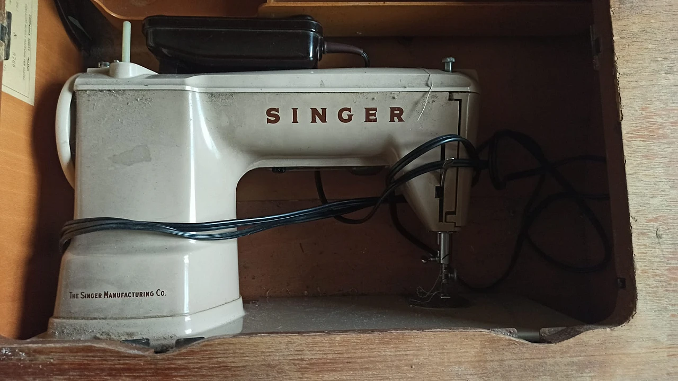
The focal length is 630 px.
What depth would a depth sensor at the camera report for the white thread @ (426, 97)?
Answer: 553mm.
What is the direct line distance between the spot at (661, 281) and the white thread @ (426, 97)?
Answer: 236mm.
Tell me the distance from the viewpoint to the spot at (202, 133).
Answer: 537mm.
How far away does the spot at (624, 131) sit from the point where this was shot?
Answer: 477mm.
At what distance from the camera does the spot at (661, 281) appear?
Answer: 463mm.
In this picture, how far from the camera is the spot at (118, 225)?
Answer: 506mm.
Can you estimate how far the spot at (624, 131) is from the spot at (118, 225)?
Answer: 402mm.
